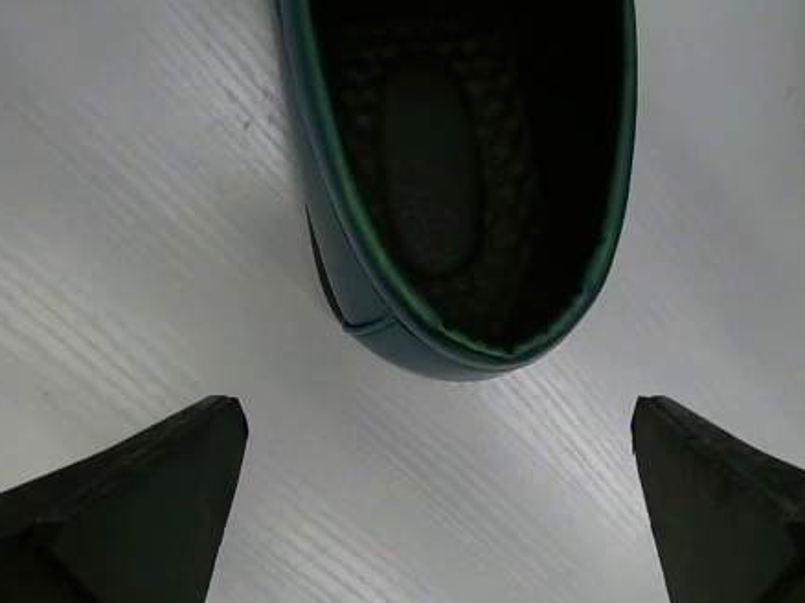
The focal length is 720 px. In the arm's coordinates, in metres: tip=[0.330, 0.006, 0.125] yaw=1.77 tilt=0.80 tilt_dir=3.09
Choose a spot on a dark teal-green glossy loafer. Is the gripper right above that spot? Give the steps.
Dark teal-green glossy loafer: at (456, 13)
Going straight down, the gripper lands at: (399, 372)
Gap right in the picture: about 0.024 m
Gap up in the picture: about 0.104 m
Picture right, in the arm's axes = (cos(yaw), sin(yaw)) = (cos(1.77), sin(1.77)) = (-0.198, 0.980)
Picture up, in the arm's axes = (-sin(yaw), cos(yaw)) = (-0.980, -0.198)
Move = gap right * picture right + gap up * picture up = 0.024 * (-0.198, 0.980) + 0.104 * (-0.980, -0.198) = (-0.107, 0.003) m
Goal = tip + move = (0.330, 0.006) + (-0.107, 0.003) = (0.223, 0.009) m
Distance to move = sqrt((-0.107)^2 + 0.003^2) = 0.107 m
Lined up (within 0.02 m)? 0.107 >= 0.02, so no
